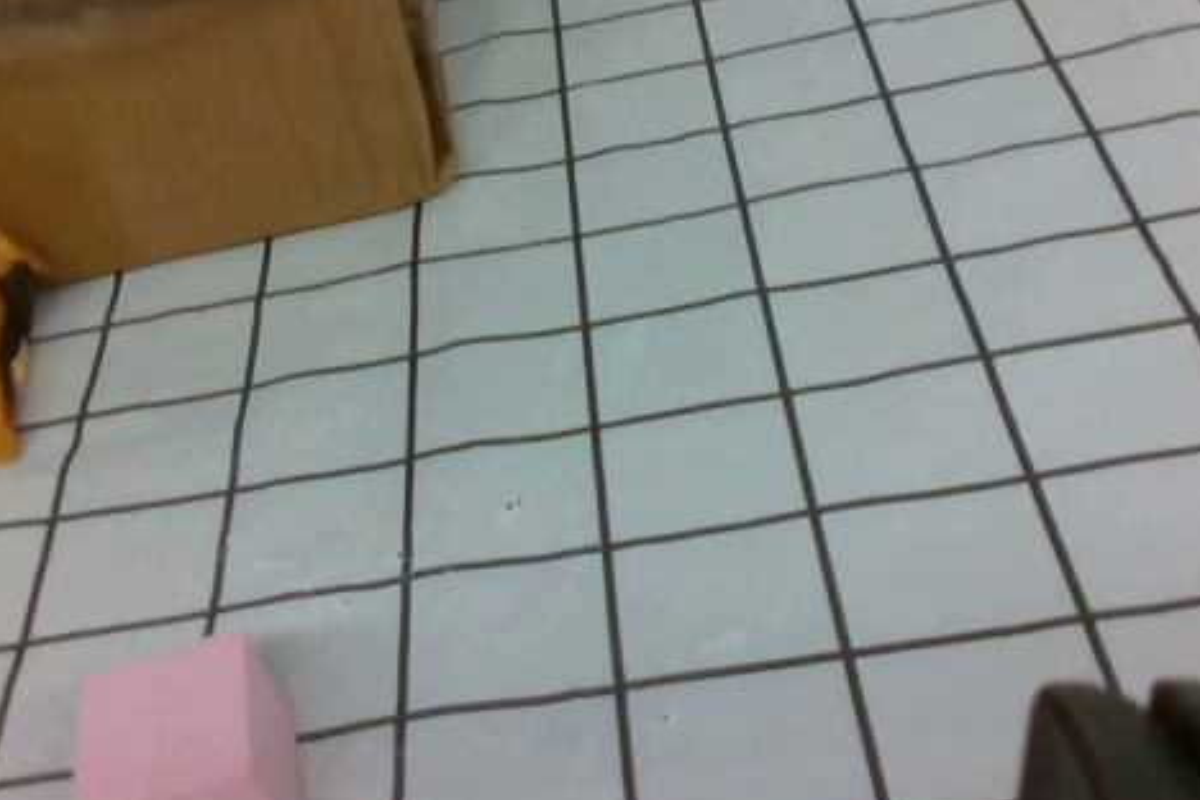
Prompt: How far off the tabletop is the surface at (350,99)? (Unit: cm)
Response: 5.4

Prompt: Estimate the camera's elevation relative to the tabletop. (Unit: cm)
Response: 30.3

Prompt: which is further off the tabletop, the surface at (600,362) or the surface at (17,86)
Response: surface at (17,86)

